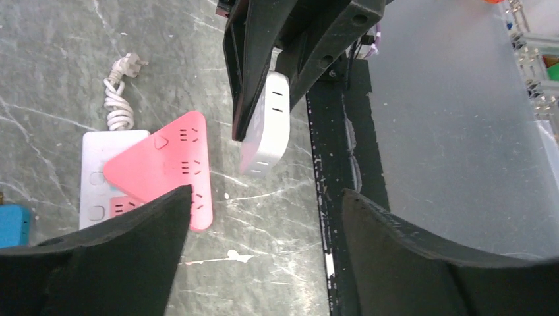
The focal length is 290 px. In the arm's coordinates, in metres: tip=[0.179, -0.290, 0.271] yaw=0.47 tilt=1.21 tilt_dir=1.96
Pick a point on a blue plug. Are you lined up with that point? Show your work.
Blue plug: pixel (14, 213)
Going straight down, the gripper lands at: (235, 228)
Error right in the picture ≈ -0.254 m
Error up in the picture ≈ 0.009 m
Picture right, in the arm's axes = (cos(yaw), sin(yaw)) = (cos(0.47), sin(0.47)) = (0.892, 0.453)
Picture up, in the arm's axes = (-sin(yaw), cos(yaw)) = (-0.453, 0.892)
Move = error right × picture right + error up × picture up = -0.254 × (0.892, 0.453) + 0.009 × (-0.453, 0.892) = (-0.231, -0.107) m
Target = tip + move = (0.179, -0.290) + (-0.231, -0.107) = (-0.052, -0.397) m
Length of the move = √((-0.231)² + (-0.107)²) = 0.255 m
Lined up (within 0.02 m)? 0.255 ≥ 0.02, so no
